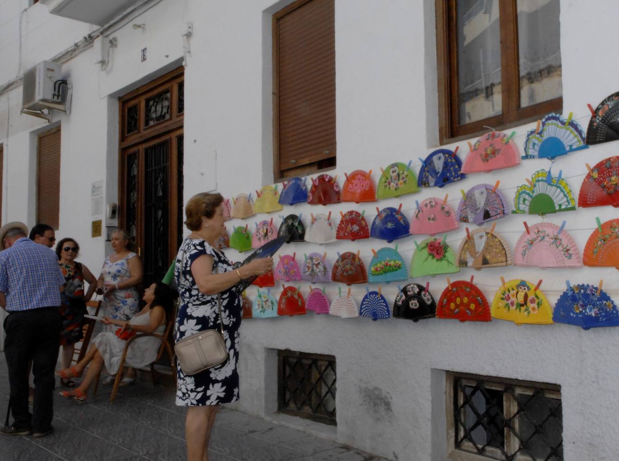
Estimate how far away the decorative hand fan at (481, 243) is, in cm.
355.3
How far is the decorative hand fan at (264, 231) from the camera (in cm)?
530.9
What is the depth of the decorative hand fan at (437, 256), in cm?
385.7
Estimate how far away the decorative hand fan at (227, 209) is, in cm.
571.5
